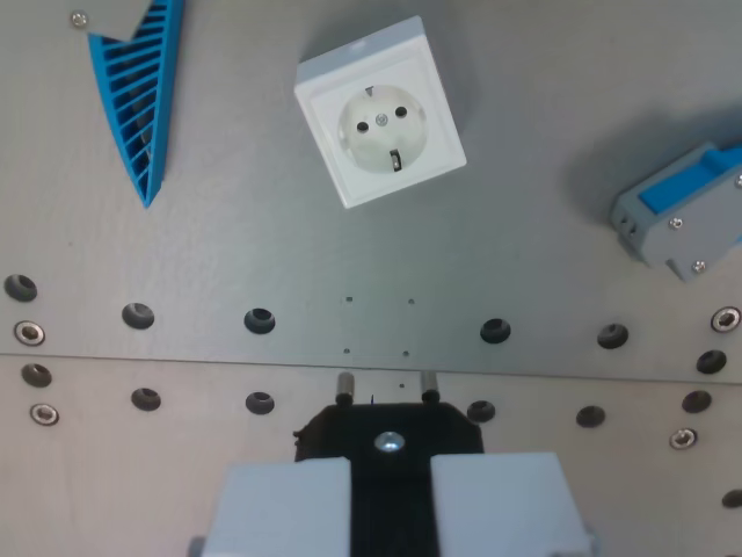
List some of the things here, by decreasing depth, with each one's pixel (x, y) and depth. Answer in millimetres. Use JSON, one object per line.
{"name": "blue ribbed plastic part", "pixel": [667, 194], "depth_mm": 357}
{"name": "blue ribbed plastic part", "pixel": [136, 78], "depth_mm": 322}
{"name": "white power socket", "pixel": [376, 109], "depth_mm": 320}

